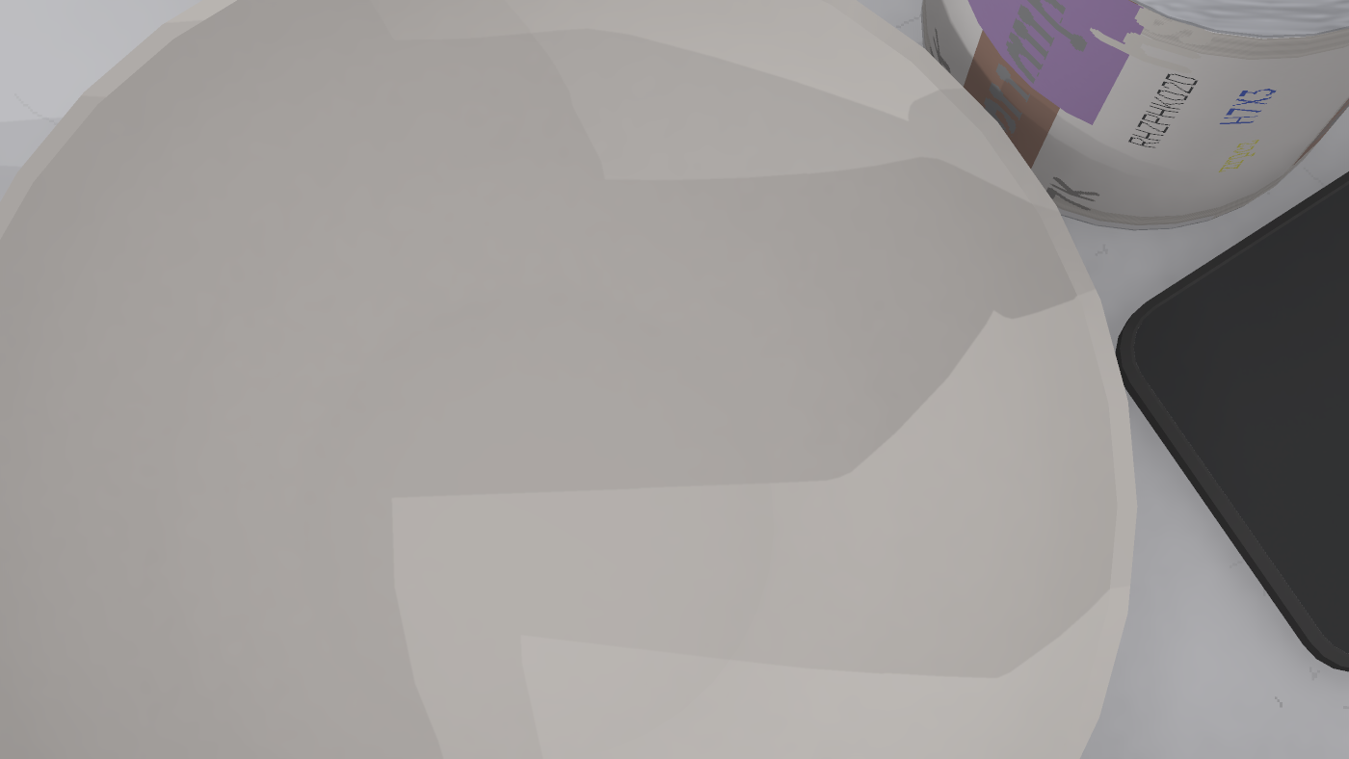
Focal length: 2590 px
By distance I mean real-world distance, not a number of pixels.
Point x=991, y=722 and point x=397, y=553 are 10.2 centimeters apart.
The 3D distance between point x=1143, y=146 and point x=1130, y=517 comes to 5.6 centimeters.
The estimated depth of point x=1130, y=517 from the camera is 38.9 centimeters.
